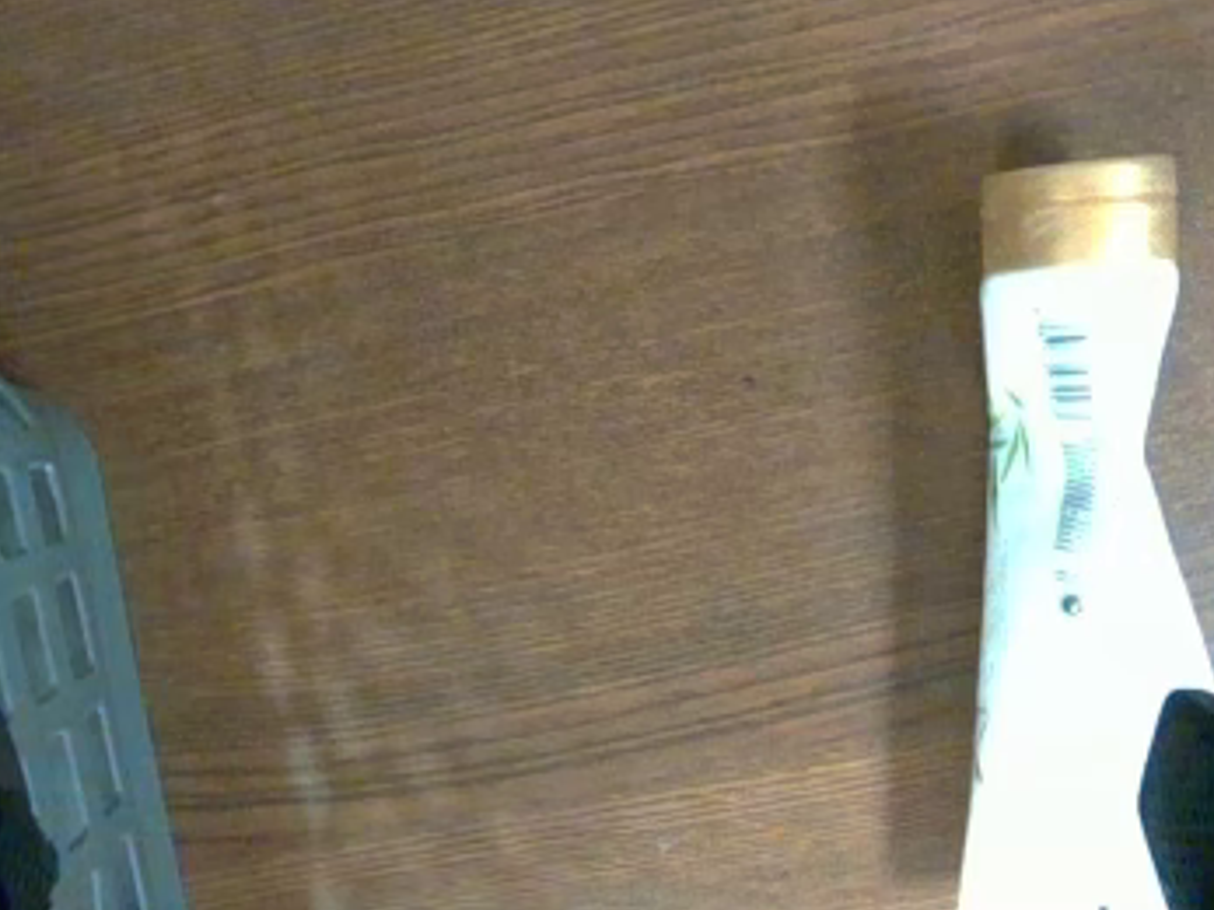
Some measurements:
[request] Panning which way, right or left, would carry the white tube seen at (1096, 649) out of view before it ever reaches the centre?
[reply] Left
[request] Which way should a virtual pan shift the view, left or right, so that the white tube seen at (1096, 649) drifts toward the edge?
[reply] Left
